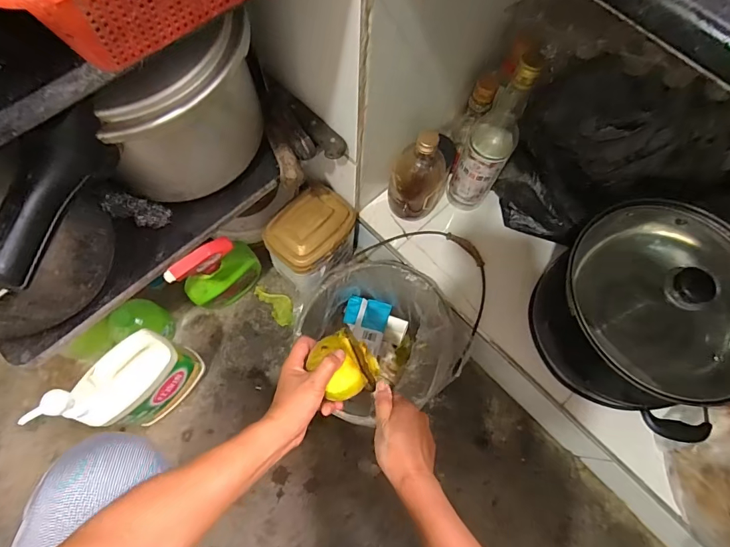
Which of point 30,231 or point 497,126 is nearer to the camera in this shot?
point 30,231

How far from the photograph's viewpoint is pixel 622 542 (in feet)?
2.16

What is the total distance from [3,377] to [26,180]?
568 mm

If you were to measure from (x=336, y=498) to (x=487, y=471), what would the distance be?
267 mm

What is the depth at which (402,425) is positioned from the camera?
0.46 metres

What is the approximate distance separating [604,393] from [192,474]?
54.3cm

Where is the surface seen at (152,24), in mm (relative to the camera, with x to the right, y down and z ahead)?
(-133, -156, 251)

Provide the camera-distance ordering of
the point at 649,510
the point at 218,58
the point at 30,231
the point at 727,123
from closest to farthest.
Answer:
the point at 30,231 < the point at 218,58 < the point at 727,123 < the point at 649,510

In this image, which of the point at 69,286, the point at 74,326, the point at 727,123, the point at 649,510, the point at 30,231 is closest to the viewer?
the point at 30,231

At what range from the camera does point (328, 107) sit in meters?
0.52

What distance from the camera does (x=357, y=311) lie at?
2.339 ft

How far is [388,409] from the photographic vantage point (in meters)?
0.47

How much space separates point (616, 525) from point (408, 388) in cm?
44.4

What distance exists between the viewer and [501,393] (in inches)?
28.88

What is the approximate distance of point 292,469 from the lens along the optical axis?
681 mm

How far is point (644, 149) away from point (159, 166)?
2.017ft

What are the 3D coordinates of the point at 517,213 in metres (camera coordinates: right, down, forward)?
(0.265, -0.105, 0.697)

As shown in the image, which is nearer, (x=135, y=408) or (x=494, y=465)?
(x=135, y=408)

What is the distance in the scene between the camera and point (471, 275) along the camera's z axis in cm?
67.3

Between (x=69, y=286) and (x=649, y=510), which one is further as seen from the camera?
(x=649, y=510)

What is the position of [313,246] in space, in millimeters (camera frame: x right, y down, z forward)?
(-83, -43, 639)

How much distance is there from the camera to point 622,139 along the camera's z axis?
0.55m

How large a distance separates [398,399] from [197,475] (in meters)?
0.23
